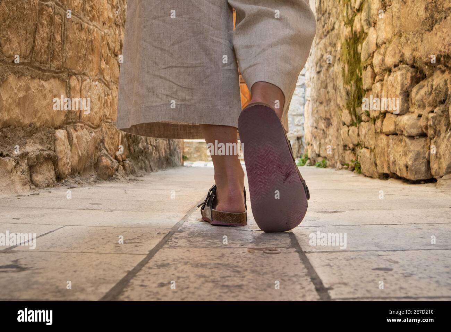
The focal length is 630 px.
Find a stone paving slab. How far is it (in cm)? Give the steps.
Pixel: (222, 276)
Opposite edges: (132, 279), (307, 276)
Size in pixels = √((307 - 132)² + (279 - 276)²) = 175 px
Actual size ≈ 26.7 cm
Depth = focal length × actual size / size in pixels = 630 × 26.7 / 175 = 96.1 cm
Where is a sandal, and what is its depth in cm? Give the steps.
Pixel: (271, 171)
Opposite edges: (254, 103), (286, 230)
Size in pixels = √((286 - 254)² + (230 - 103)²) = 131 px
Actual size ≈ 24.6 cm
Depth = focal length × actual size / size in pixels = 630 × 24.6 / 131 = 118.3 cm
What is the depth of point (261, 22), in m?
1.274
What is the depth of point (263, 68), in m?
1.239
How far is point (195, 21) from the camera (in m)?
1.300
